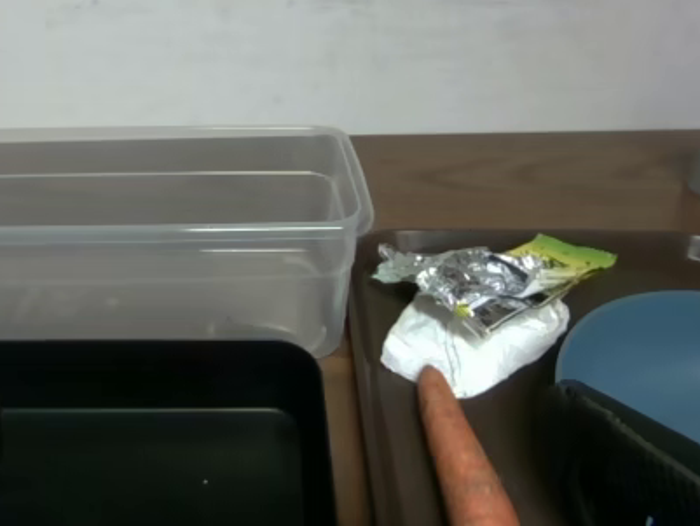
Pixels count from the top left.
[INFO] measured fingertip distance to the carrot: 18 cm
